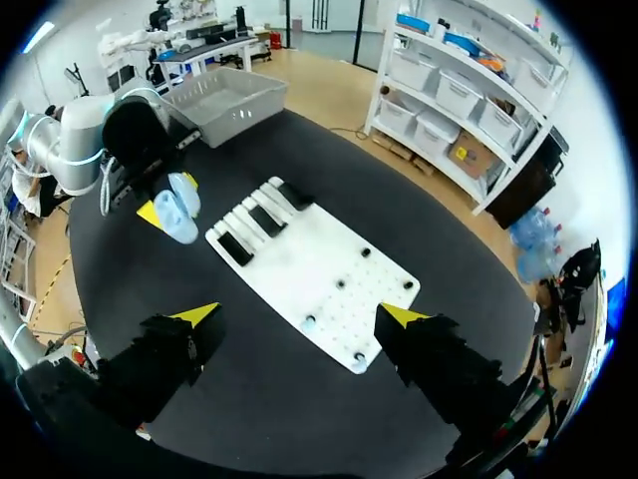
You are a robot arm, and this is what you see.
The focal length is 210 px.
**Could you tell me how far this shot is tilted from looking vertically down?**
26°

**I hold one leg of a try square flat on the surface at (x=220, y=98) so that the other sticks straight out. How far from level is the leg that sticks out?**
87°

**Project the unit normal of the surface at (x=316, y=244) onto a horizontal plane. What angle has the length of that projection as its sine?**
1°

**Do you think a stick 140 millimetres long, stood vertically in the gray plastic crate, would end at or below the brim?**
no

